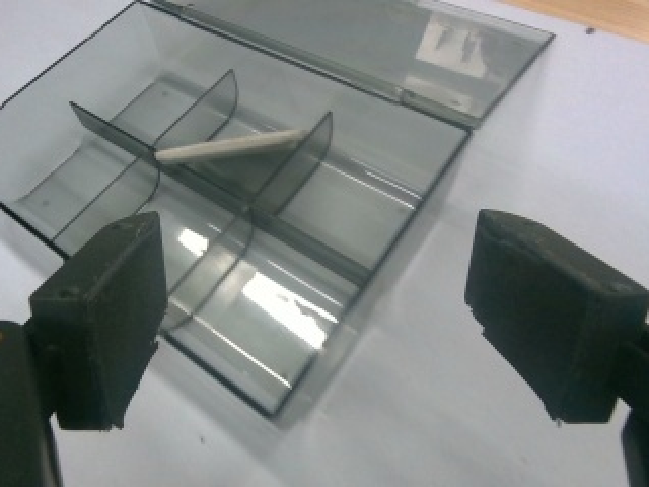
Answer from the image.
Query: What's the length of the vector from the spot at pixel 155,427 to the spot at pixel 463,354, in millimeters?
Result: About 119 mm, straight-line.
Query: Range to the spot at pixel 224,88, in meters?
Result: Roughly 0.218 m.
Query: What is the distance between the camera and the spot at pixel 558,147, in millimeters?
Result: It's 217 mm away.
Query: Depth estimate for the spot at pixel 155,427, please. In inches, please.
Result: Roughly 6.3 in.
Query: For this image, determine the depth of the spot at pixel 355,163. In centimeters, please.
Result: The depth is 21.4 cm.
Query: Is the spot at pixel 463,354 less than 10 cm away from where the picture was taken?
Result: Nope
